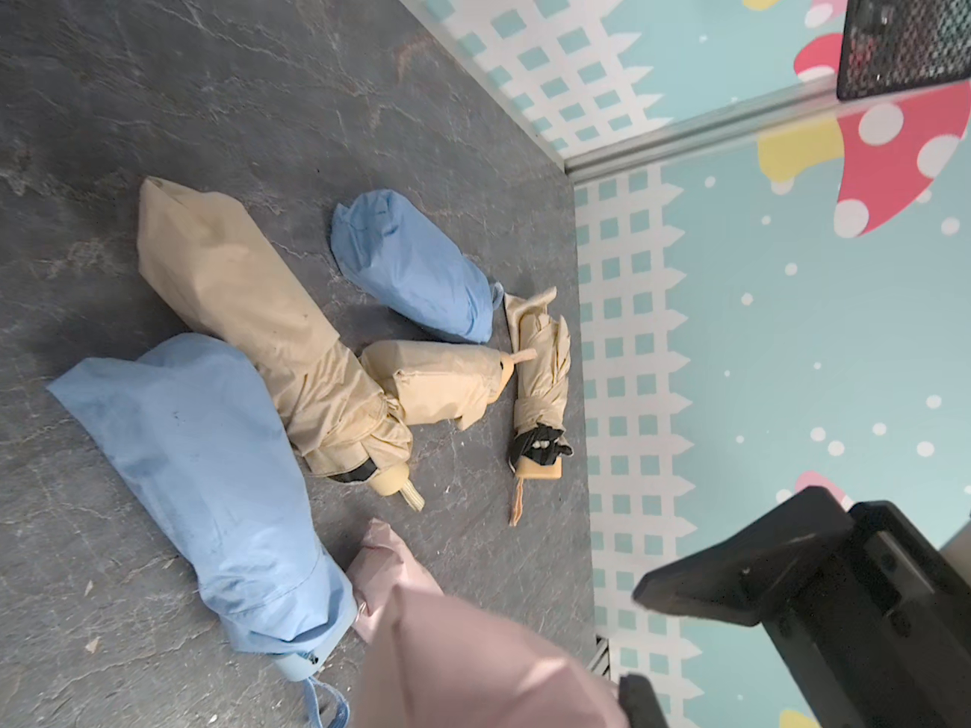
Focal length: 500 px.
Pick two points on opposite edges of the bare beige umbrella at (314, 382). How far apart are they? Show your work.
Actual span ≈ 26.1 cm
Opposite edges: (143, 183), (421, 507)
Span in pixels = sqrt((421 - 143)^2 + (507 - 183)^2) = 427 px
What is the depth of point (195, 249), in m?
0.220
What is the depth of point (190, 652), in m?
0.258
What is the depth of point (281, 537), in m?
0.251
